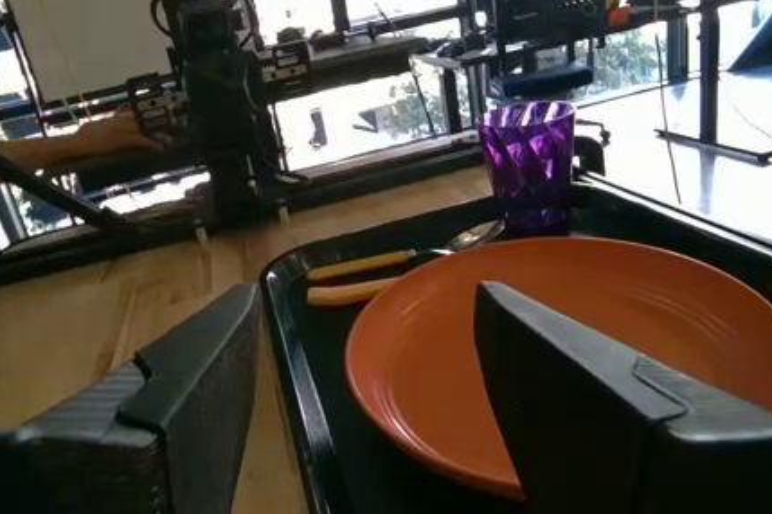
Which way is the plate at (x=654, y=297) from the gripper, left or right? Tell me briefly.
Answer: The plate at (x=654, y=297)? right.
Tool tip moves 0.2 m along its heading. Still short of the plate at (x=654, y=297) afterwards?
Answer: Yes.
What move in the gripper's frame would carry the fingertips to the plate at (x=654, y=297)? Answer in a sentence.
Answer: The gripper should go 0.214 m right, 0.139 m down and 0.251 m forward.
